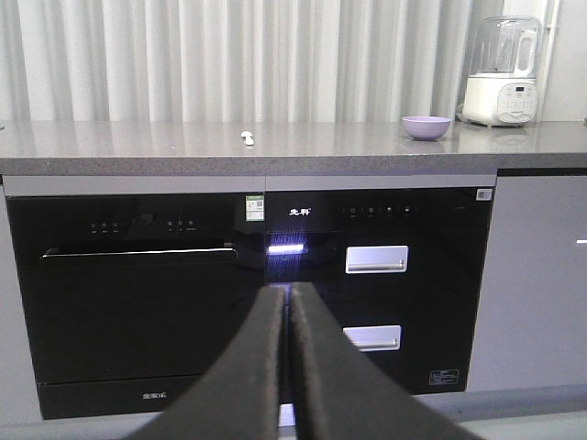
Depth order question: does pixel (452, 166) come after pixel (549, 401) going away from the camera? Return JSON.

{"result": false}

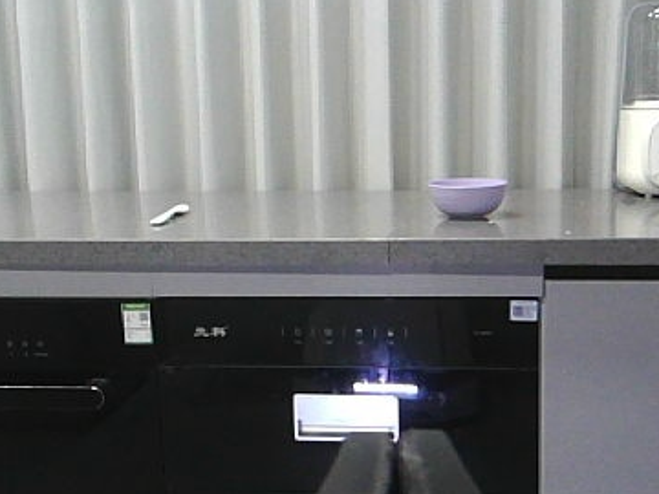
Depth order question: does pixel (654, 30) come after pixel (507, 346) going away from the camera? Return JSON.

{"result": true}

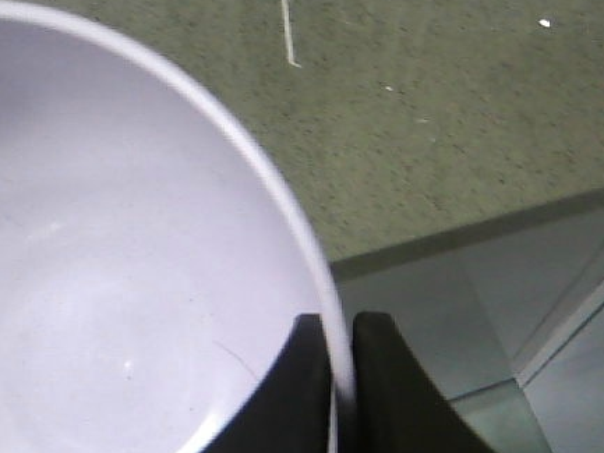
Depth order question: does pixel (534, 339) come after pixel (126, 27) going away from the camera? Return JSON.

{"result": true}

